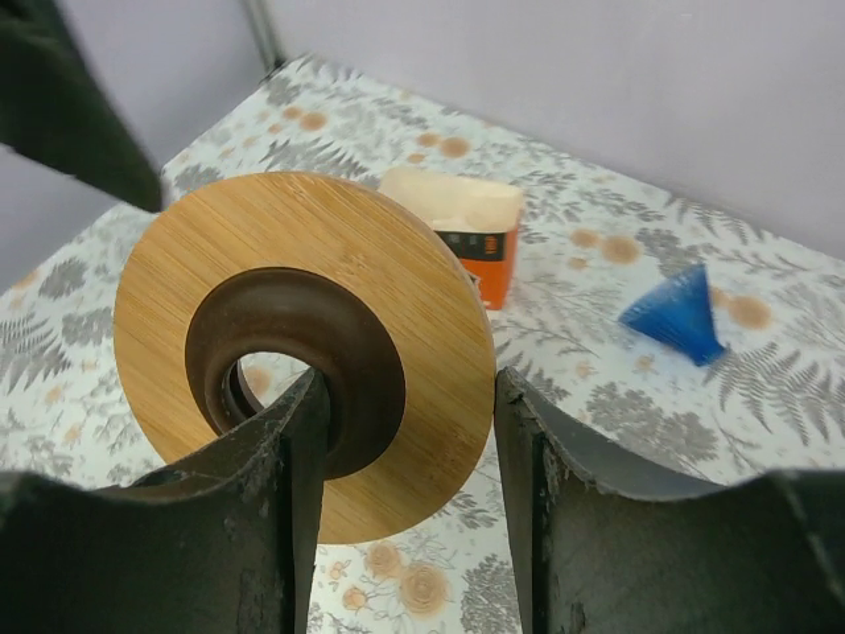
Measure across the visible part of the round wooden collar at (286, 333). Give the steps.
Real span ≈ 11.6 cm
Opposite edges: (133, 253), (487, 439)
Span in the image = √((487 − 133)² + (439 − 253)²) = 400 px
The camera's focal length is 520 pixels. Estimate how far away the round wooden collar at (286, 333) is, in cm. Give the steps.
Depth = focal length × real span ÷ span in the image = 520 × 11.6 ÷ 400 = 15.1 cm
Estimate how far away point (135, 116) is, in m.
0.725
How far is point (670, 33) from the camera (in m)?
0.505
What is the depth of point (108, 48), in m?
0.657
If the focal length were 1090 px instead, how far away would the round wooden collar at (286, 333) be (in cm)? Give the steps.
Depth = focal length × real span ÷ span in the image = 1090 × 11.6 ÷ 400 = 31.6 cm
